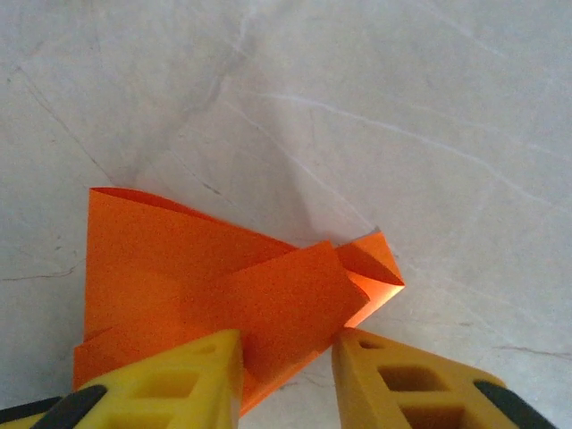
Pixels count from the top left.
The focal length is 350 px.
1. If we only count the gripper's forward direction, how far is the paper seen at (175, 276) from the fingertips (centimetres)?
1.1 centimetres
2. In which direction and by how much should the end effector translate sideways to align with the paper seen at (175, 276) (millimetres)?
31 millimetres left
